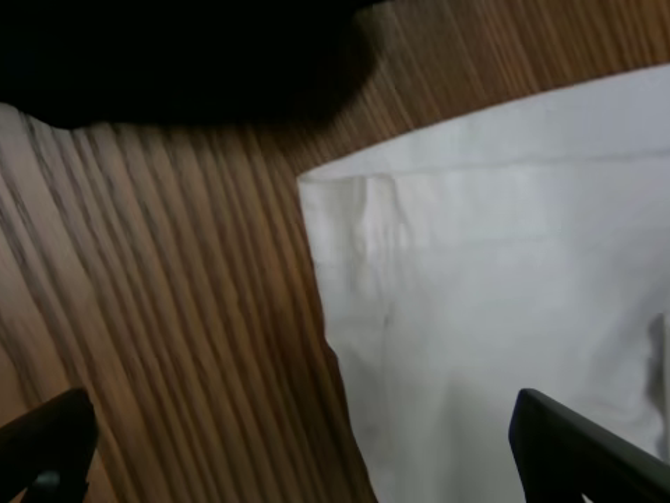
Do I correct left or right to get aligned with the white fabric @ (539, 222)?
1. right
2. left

1. right

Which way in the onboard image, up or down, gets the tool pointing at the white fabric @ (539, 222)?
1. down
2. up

2. up

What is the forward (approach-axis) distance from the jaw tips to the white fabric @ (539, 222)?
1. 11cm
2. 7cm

2. 7cm

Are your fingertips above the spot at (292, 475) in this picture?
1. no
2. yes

2. yes

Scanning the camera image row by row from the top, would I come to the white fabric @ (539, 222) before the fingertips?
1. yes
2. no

1. yes

